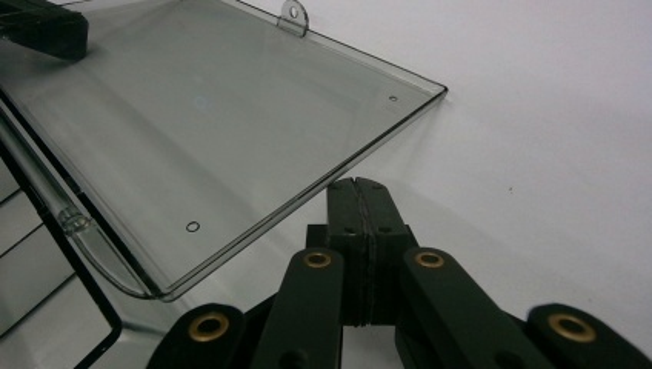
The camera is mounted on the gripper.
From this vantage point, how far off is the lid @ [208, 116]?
15.2 centimeters
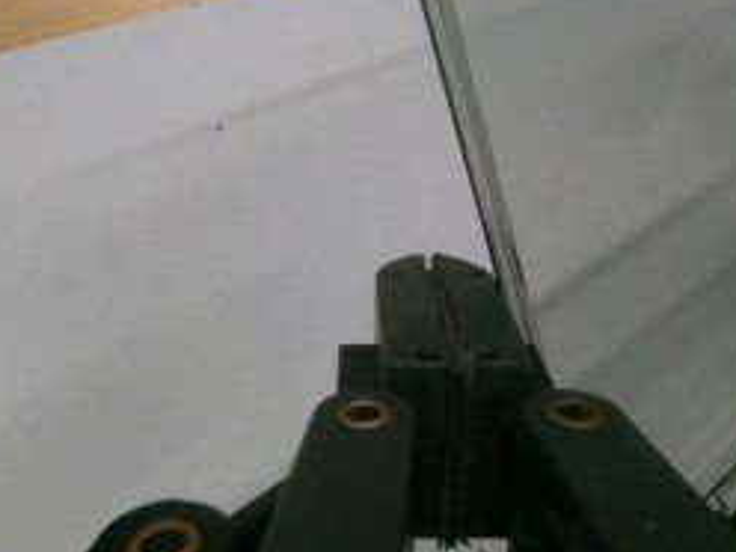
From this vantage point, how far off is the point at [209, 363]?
17.6 centimeters
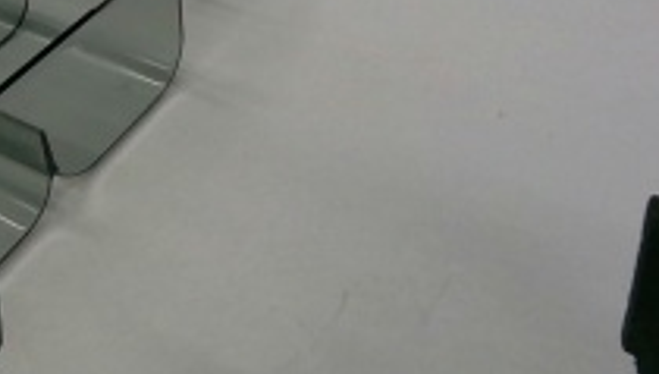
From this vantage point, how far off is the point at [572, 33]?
23.6 centimeters
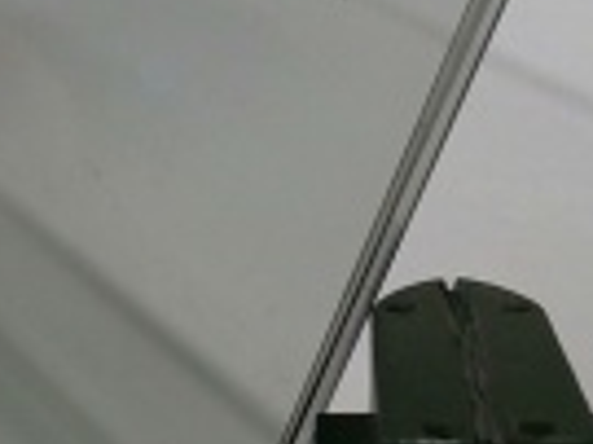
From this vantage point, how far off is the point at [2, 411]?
21.2 centimeters
